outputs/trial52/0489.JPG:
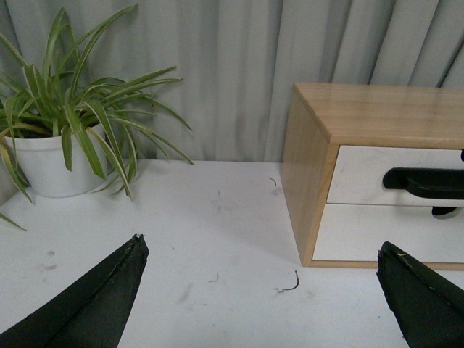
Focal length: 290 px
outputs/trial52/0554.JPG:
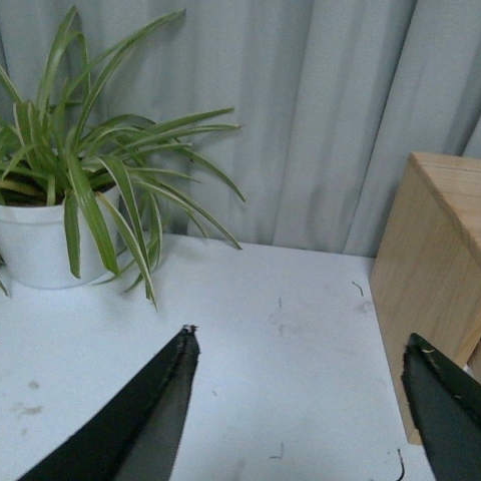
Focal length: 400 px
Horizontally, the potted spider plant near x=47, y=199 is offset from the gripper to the left.
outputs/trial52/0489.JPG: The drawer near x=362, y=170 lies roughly 277mm from the fingertips.
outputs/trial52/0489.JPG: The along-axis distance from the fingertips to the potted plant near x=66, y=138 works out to 313mm.
